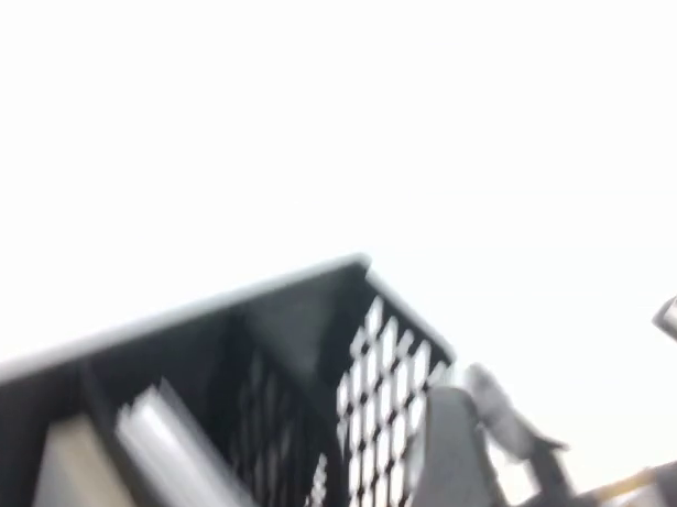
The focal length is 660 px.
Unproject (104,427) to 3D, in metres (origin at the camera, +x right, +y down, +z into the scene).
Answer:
(-0.122, 0.091, 0.348)

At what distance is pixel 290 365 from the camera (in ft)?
1.385

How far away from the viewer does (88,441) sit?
14.08 inches

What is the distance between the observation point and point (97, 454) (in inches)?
13.87

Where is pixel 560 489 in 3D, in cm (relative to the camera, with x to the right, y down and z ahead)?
(10.5, 11.2, 31.5)

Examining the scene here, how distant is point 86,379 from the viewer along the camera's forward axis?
362 millimetres

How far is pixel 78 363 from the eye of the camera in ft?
1.183

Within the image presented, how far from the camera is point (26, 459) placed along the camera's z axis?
1.214ft

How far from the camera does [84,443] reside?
1.169 feet

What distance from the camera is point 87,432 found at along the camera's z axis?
36.1cm

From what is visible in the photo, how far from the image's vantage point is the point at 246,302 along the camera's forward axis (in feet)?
1.418
